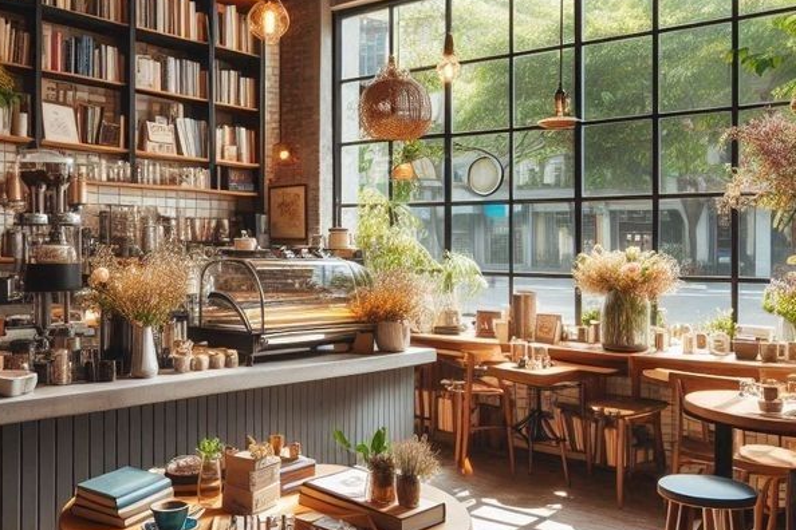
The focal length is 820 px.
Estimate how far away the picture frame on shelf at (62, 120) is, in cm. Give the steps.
Edges: (61, 104), (61, 144)
Real size ≈ 28.8 cm
Size in the image = 144 − 104 = 40 px
Depth = focal length × real size / size in the image = 820 × 28.8 / 40 = 590.4 cm
